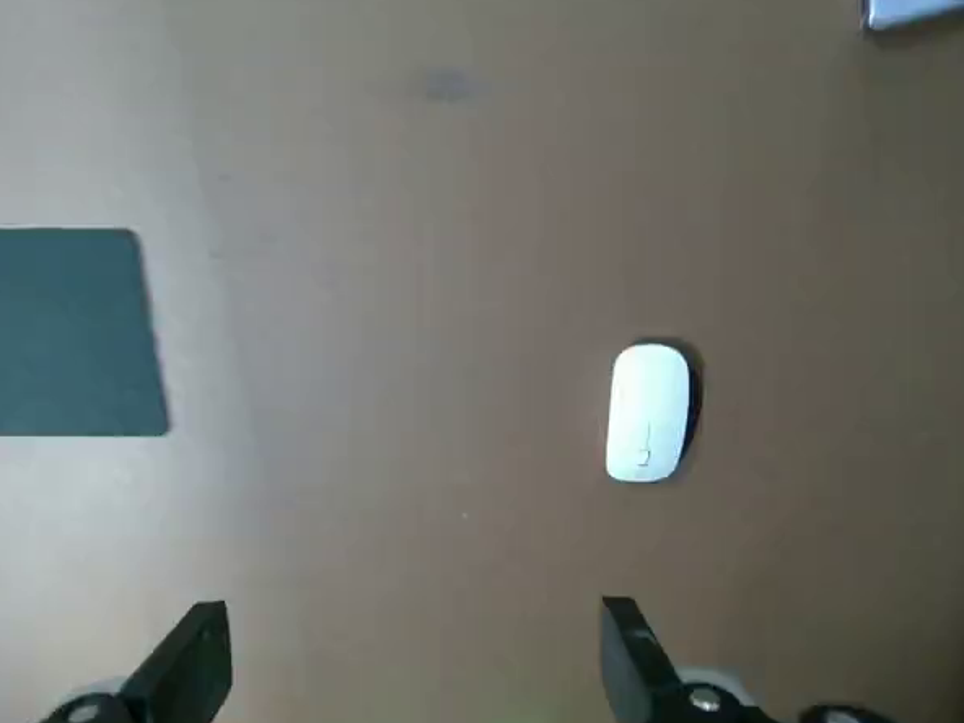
How far should the end effector advance along its axis to be level with the mouse at pixel (648, 411)? [inches]
=> ~13.2 inches.
what's the side-to-side gap from the fingers to the mouse at pixel (648, 411)
[inches]
=> 6.2 inches right.
